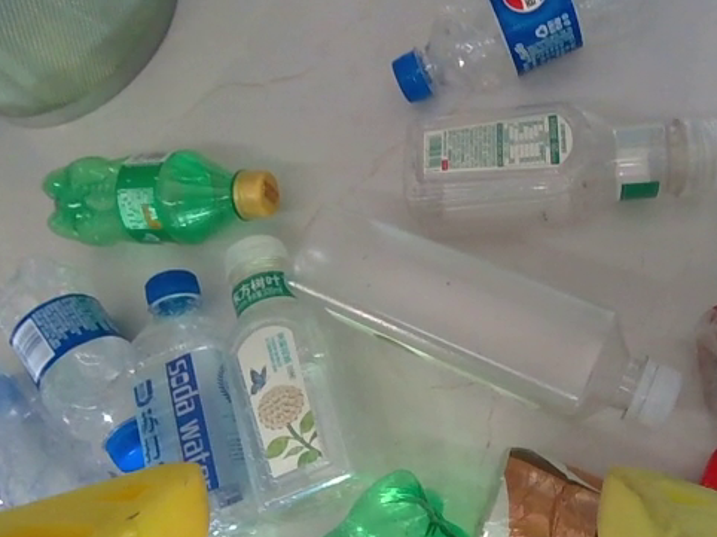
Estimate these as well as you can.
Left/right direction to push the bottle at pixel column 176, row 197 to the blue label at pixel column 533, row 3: right.
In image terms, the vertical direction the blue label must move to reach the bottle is down.
